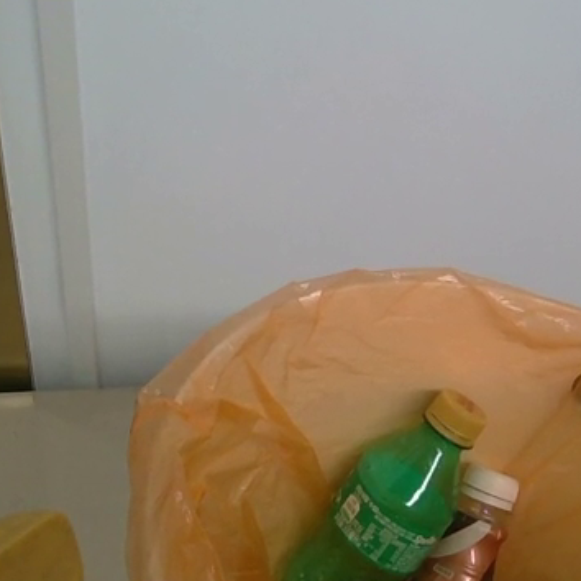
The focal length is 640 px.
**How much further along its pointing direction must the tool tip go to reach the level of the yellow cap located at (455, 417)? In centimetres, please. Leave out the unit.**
20.9

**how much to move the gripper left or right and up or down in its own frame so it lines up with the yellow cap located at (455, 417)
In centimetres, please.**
3.5 right and 13.3 down

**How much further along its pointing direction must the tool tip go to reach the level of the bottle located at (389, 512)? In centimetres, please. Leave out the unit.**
18.3

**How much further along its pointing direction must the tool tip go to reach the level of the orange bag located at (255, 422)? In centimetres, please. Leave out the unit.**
17.5

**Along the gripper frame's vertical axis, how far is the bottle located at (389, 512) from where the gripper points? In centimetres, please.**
17.5 down

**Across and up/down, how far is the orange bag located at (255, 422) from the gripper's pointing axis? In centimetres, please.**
6.3 left and 11.2 down

